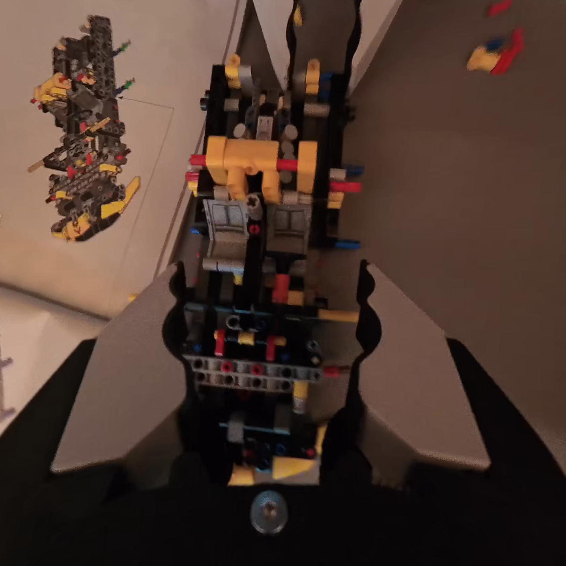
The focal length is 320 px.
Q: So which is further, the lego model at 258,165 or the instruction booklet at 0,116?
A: The instruction booklet.
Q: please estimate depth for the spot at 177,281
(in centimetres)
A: About 11.6 centimetres.
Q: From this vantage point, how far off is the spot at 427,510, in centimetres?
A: About 5.0 centimetres.
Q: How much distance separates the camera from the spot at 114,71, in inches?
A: About 8.9 inches.
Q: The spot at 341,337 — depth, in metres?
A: About 0.193 metres.
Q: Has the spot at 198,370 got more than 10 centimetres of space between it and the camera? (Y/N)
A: Y.
